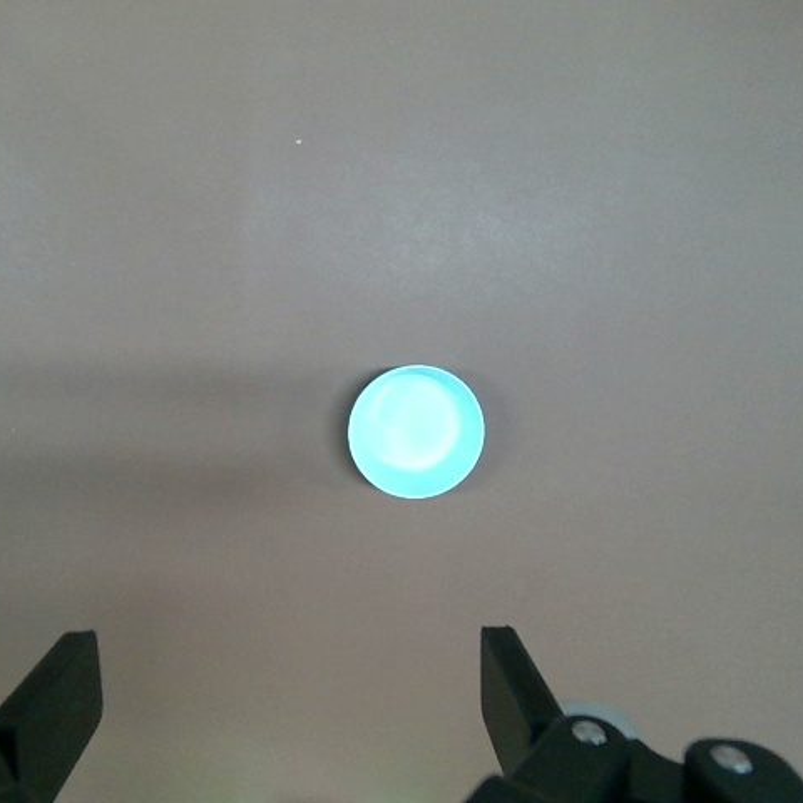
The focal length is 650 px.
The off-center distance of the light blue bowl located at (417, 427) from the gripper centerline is 9.2 centimeters right.
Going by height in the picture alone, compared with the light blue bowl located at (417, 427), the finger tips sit lower.
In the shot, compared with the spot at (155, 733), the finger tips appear higher.
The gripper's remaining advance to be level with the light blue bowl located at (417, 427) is 43.6 centimeters.
